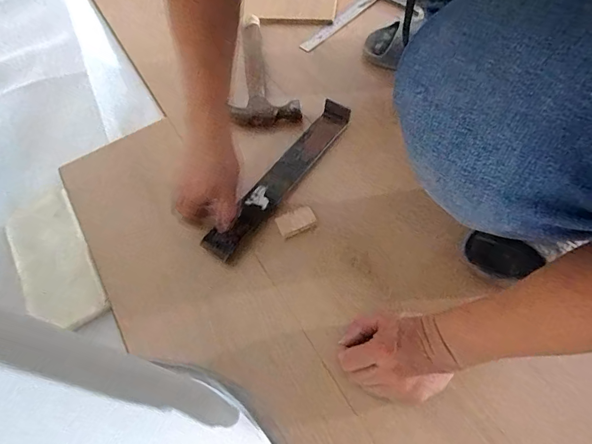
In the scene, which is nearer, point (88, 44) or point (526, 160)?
point (526, 160)

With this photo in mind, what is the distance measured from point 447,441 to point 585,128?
1.269ft

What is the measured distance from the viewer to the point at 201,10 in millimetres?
415

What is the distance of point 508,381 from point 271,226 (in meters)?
0.359

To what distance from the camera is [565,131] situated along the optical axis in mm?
169

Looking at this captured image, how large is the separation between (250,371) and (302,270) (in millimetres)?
146

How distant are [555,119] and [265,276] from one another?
1.340ft

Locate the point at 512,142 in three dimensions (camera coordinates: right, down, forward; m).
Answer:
(0.101, -0.037, 0.177)

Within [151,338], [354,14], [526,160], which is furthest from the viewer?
[354,14]

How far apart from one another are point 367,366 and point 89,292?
392mm

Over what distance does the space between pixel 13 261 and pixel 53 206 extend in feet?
0.331

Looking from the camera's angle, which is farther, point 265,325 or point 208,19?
point 265,325

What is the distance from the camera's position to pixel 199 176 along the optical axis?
1.572ft

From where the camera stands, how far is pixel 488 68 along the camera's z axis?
17.2 cm

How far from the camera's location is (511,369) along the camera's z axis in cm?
46.1

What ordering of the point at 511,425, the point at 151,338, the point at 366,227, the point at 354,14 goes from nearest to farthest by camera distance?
the point at 511,425 → the point at 151,338 → the point at 366,227 → the point at 354,14

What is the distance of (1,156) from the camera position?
2.165 feet

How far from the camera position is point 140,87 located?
2.421 feet

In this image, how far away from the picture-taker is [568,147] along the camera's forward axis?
6.77 inches

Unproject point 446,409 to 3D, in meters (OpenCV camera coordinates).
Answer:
(0.177, 0.220, 0.444)

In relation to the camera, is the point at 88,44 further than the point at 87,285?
Yes

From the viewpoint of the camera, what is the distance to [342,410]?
0.450m

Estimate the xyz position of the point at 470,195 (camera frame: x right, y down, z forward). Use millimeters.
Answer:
(93, -14, 202)
